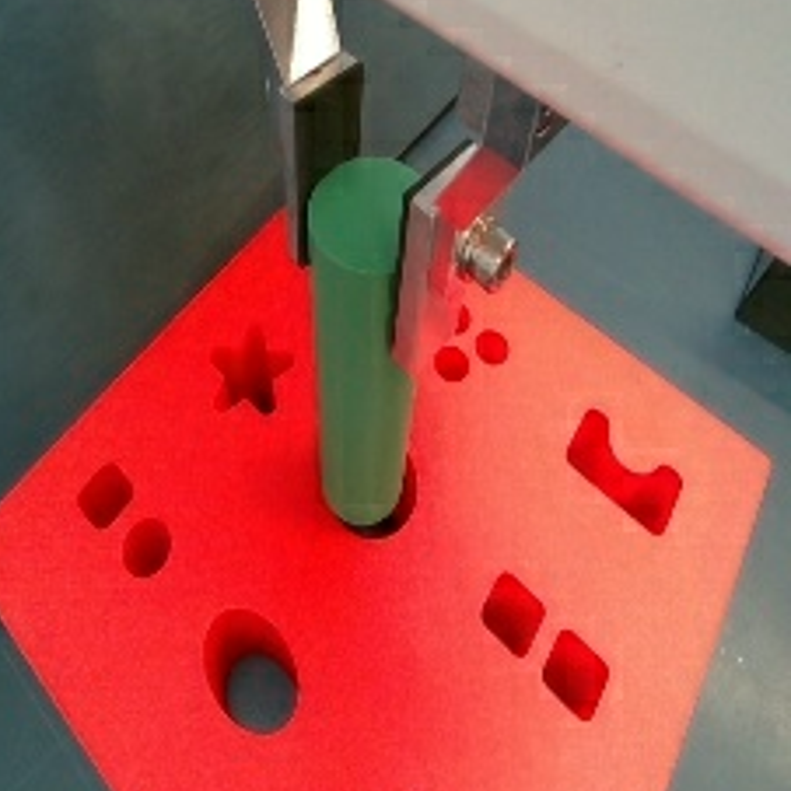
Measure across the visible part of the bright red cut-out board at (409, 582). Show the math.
True span ≈ 25.1 cm
Edge pixels: (43, 462), (702, 678)
Span in the image = √((702 - 43)² + (678 - 462)²) = 693 px
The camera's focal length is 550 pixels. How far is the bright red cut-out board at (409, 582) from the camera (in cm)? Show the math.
Depth = focal length · true span / span in the image = 550 · 25.1 / 693 = 19.9 cm
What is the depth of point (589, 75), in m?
0.063
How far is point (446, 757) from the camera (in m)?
0.176
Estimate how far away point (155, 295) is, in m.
0.271
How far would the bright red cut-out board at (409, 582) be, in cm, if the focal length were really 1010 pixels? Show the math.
Depth = focal length · true span / span in the image = 1010 · 25.1 / 693 = 36.6 cm
